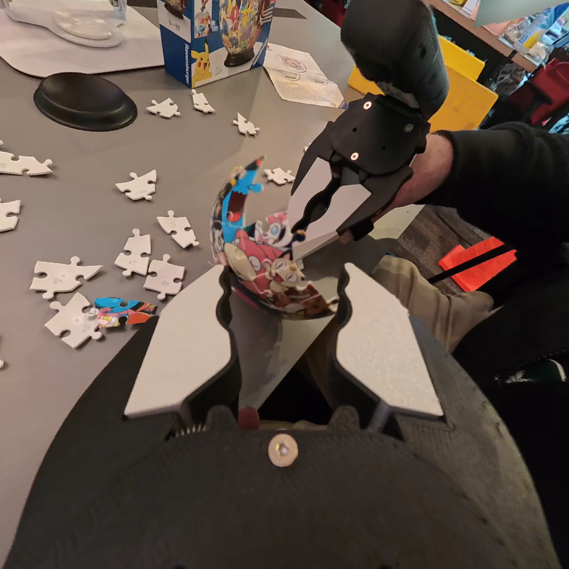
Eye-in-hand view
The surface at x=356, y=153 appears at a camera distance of 197 mm.
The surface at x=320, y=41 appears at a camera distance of 604 mm.
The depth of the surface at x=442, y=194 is 254 mm.
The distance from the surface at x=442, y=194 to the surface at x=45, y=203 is 372 mm.
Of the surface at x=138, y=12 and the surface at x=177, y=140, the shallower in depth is the surface at x=177, y=140.
